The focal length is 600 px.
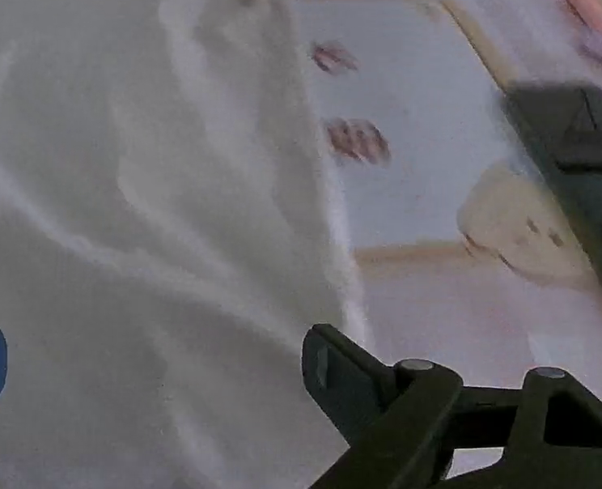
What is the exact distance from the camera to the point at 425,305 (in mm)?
223

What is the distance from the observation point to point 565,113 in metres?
0.294

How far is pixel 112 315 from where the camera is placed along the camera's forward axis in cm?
19.5

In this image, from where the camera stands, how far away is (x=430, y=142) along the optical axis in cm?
27.6

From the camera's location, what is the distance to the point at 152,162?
241mm

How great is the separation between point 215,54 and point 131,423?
0.631 feet

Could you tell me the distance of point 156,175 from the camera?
0.236m

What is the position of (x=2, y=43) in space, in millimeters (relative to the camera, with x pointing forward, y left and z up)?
(284, 158, 109)

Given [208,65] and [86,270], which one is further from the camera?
[208,65]

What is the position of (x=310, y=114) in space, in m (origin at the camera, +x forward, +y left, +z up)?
(0.271, -0.005, 0.058)

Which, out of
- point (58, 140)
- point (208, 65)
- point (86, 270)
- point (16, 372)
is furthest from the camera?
point (208, 65)

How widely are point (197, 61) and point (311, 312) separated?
0.148 metres

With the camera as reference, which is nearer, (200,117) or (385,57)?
(200,117)

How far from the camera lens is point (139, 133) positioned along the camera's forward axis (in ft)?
0.823

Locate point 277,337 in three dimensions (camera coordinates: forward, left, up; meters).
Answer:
(0.200, 0.007, -0.031)

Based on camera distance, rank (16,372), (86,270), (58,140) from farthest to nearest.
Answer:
(58,140) → (86,270) → (16,372)

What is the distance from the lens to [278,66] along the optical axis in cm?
29.0

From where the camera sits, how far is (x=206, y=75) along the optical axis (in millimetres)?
281

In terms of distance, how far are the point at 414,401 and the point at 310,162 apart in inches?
6.86

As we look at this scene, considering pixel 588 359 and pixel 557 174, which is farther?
pixel 557 174

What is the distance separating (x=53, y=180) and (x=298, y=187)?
0.326ft

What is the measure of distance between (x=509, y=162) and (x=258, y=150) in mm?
121

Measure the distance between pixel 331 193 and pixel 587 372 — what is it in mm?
127
